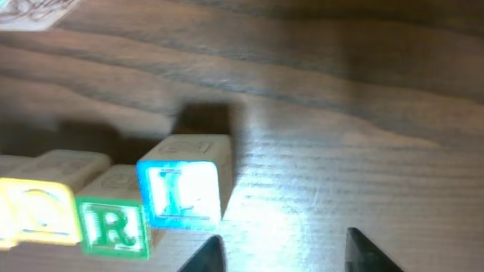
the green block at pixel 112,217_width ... 3 cm
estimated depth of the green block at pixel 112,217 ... 12 cm
